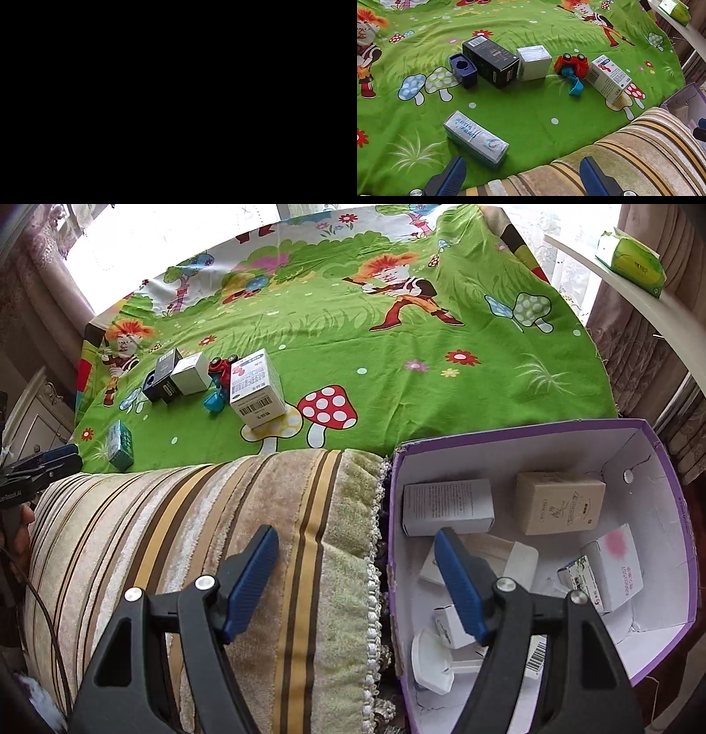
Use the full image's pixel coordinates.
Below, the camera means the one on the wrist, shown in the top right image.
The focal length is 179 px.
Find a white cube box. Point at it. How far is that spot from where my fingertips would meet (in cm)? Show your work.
Where the fingertips would meet: at (521, 156), depth ≈ 13.1 cm
White cube box: at (534, 61), depth ≈ 24.0 cm
Forward = object depth - fingertip depth = 24.0 - 13.1 = 10.9 cm
Right of the fingertips ≈ 1.7 cm
Down from the fingertips ≈ -10.1 cm
Distance = sqrt(forward^2 + right^2 + down^2) = sqrt(10.9^2 + 1.7^2 + (-10.1)^2) = 15.0 cm
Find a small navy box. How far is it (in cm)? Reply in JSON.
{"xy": [464, 69], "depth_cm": 23.5}
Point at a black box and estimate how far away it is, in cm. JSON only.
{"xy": [490, 61], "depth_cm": 22.9}
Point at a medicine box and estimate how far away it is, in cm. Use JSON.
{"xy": [609, 78], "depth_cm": 24.7}
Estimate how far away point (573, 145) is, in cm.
22.0
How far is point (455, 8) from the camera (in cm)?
38.8
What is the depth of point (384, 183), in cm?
14.4
